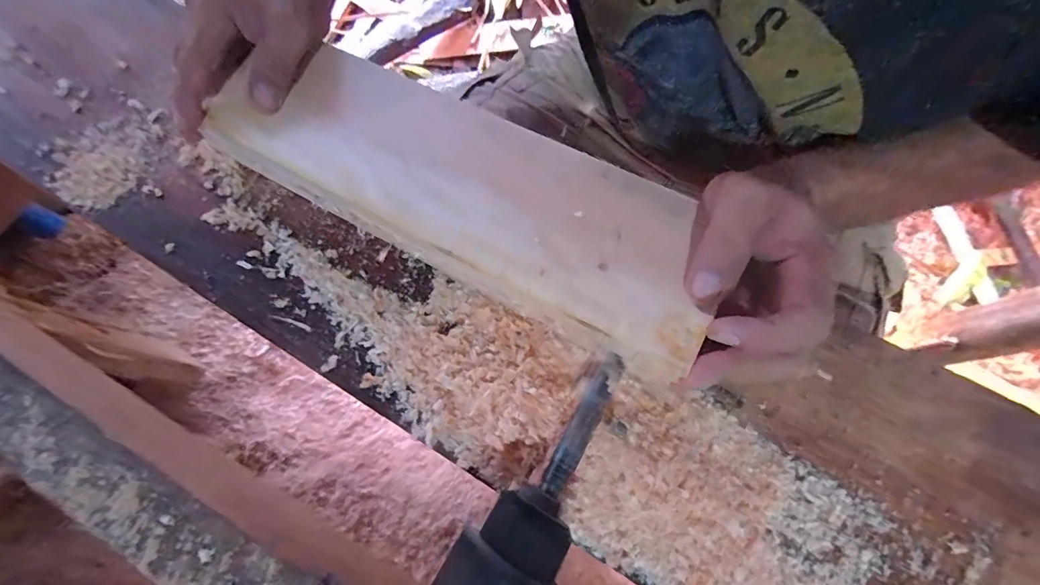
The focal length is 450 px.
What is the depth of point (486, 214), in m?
0.293
